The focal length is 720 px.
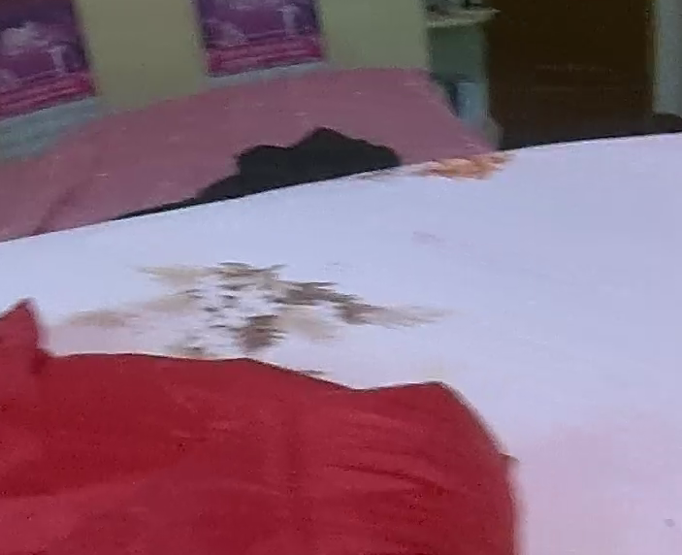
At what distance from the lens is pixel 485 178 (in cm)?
53.6

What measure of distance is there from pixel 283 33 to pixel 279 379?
209.3 centimetres

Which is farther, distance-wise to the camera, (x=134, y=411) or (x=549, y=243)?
(x=549, y=243)

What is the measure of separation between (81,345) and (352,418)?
0.587 ft

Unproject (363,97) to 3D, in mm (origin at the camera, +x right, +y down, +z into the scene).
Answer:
(61, -419, 1654)

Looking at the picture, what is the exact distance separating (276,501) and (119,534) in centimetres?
5.8

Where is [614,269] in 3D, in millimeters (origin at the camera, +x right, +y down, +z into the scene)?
(161, -11, 407)

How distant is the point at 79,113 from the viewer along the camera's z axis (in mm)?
2216

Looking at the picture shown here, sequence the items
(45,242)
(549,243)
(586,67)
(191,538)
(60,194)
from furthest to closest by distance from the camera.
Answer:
1. (586,67)
2. (60,194)
3. (45,242)
4. (549,243)
5. (191,538)

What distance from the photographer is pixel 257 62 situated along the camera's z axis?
7.408 ft

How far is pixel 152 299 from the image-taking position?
1.380 ft

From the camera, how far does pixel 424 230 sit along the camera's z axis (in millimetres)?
467

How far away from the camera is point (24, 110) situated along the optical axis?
217.3 centimetres

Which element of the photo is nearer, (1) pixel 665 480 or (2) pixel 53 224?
(1) pixel 665 480

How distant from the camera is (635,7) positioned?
2.785 metres

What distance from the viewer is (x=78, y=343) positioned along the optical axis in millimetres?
385

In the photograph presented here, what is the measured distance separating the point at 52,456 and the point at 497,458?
0.593ft

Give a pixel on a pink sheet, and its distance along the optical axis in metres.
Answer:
(211, 147), 1.471 metres
